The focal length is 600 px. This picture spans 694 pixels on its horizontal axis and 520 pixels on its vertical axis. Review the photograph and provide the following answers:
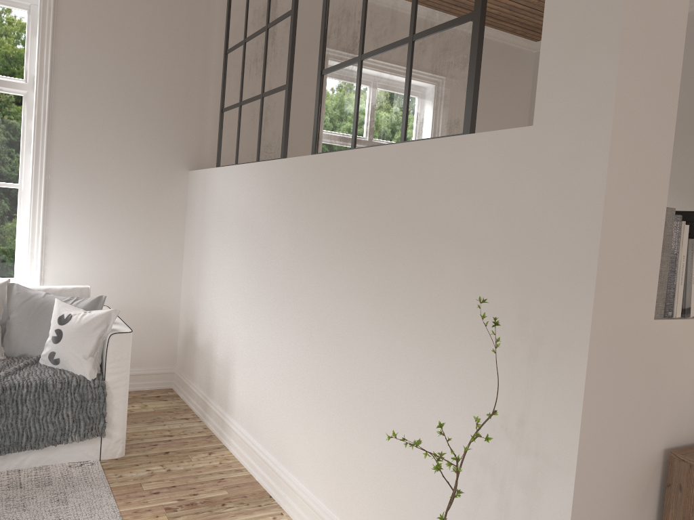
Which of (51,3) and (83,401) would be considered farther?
(51,3)

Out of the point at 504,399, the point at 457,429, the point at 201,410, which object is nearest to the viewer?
the point at 504,399

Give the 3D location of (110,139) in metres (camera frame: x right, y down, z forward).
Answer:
(-1.54, -0.79, 3.91)

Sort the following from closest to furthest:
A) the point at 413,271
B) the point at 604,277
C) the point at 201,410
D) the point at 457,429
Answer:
1. the point at 604,277
2. the point at 457,429
3. the point at 413,271
4. the point at 201,410

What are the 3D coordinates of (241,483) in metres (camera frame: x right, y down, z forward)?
(-0.49, 1.05, 2.82)

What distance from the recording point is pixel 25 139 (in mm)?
3818

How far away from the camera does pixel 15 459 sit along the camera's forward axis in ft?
9.07

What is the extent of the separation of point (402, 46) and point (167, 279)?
2.60 meters

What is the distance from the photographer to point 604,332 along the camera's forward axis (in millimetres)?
1360

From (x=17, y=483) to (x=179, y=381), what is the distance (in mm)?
1550

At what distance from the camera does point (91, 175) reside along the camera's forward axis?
3.87m

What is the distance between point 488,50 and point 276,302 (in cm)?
372

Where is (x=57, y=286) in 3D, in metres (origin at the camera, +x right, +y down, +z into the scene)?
(-1.63, 0.15, 3.39)

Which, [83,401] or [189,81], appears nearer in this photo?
[83,401]

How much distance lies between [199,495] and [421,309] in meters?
1.49

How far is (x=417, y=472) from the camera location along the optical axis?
6.05ft

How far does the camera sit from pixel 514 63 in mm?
5603

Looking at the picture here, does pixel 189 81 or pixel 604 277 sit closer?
pixel 604 277

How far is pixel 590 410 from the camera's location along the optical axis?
1.36 meters

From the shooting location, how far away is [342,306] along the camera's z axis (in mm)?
2280

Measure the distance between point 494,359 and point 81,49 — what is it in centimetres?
340

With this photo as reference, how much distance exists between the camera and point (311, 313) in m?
2.50

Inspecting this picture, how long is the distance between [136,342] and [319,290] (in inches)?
85.6
